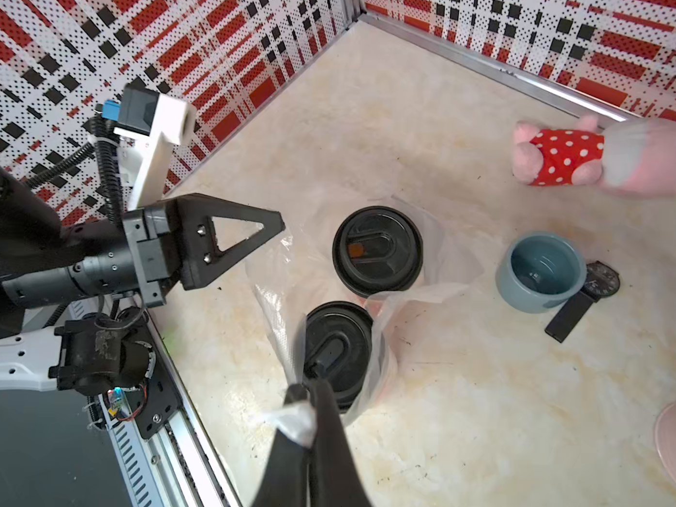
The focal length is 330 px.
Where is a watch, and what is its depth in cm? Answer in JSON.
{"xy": [604, 283], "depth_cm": 39.6}
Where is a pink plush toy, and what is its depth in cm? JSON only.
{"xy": [639, 160], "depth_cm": 37.4}
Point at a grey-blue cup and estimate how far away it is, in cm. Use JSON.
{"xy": [542, 267], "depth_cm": 41.1}
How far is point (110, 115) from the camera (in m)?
0.236
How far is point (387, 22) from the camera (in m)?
0.726
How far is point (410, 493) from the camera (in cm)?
37.3
